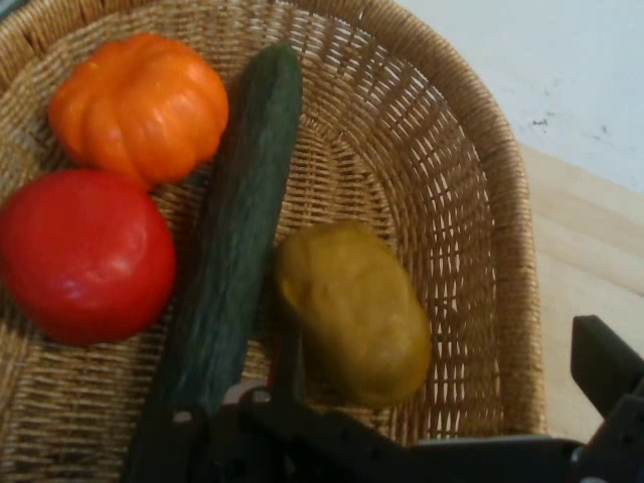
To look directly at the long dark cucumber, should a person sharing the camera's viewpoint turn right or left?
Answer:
left
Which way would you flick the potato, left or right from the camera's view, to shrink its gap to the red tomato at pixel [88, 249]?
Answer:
left
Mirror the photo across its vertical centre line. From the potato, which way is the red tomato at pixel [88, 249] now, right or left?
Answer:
right
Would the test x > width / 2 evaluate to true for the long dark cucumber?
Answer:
no
